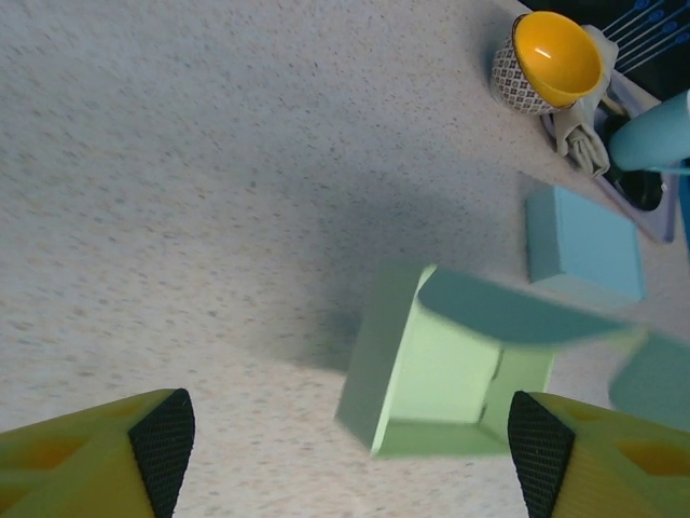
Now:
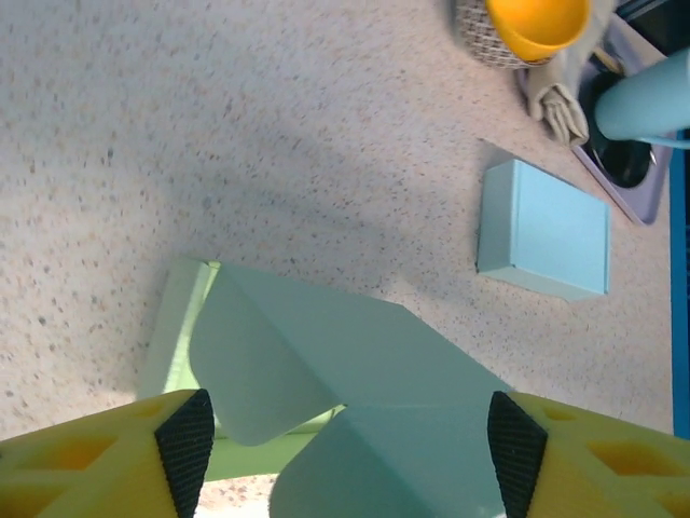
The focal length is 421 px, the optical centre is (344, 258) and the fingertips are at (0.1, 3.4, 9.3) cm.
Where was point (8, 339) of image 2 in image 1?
[190, 328]
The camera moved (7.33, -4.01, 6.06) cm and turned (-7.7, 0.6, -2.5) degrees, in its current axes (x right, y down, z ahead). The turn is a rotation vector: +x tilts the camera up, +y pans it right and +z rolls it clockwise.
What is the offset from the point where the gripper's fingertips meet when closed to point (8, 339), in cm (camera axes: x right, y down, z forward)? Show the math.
Same point in image 1: (190, 328)
Lens distortion: small
Without the rotation = (190, 328) rotated by (7.7, -0.6, 2.5) degrees = (185, 264)
Disparity in x = 185 - 8 = 177 px
Pixels from centre = 185 - 344 = -159 px
Depth = (focal length * move right - pixels from centre * move ahead) / disparity = (421 * 7.33 - (-159) * 6.06) / 177 = (3085.93 - (-963.54)) / 177 = 4049.47 / 177 = 22.9 cm
Right of the camera ≈ -18.6 cm
Down from the camera ≈ 4.5 cm
From the fingertips = (right, down, depth) - fingertips = (-18.6, 4.5, 22.9) - (0.1, 3.4, 9.3) = (-18.7, 1.1, 13.6) cm
Between the fingers? no
